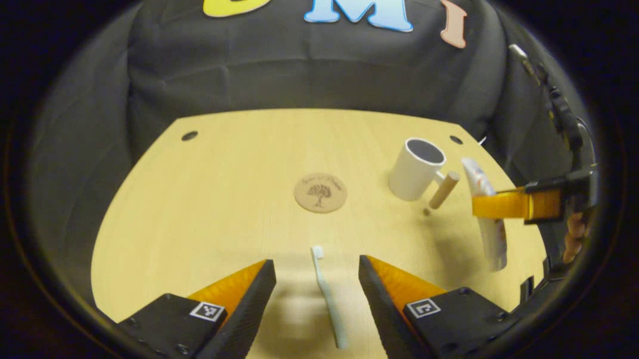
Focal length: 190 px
What is the distance between the camera and the point at (270, 246)?

approx. 254 millimeters

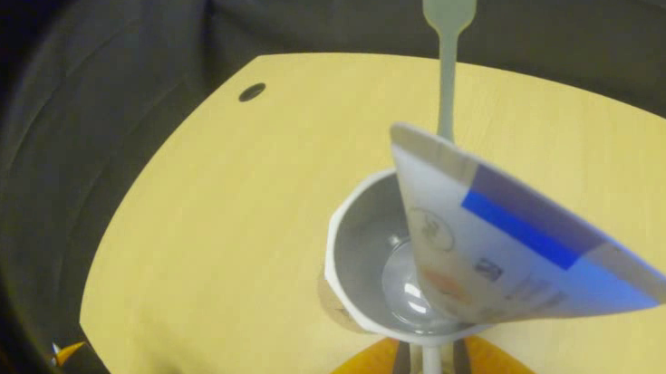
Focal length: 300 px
What is the distance between the camera and the point at (629, 347)?

approx. 101 millimeters

